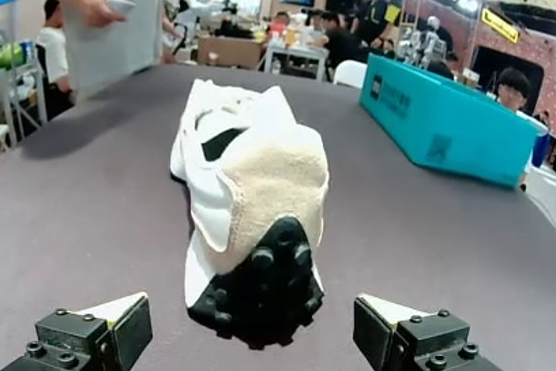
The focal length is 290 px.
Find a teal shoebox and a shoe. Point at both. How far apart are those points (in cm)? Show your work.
Teal shoebox: pixel (447, 126), depth: about 37.5 cm
Shoe: pixel (254, 167), depth: about 12.8 cm
Gap across the image: about 32.6 cm
Depth gap = 37.5 - 12.8 = 24.7 cm
Distance = sqrt(gap across the image^2 + depth gap^2) = sqrt(32.6^2 + 24.7^2) = 40.9 cm
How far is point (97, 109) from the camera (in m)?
0.470
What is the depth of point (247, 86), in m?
0.700
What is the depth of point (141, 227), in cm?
23.5
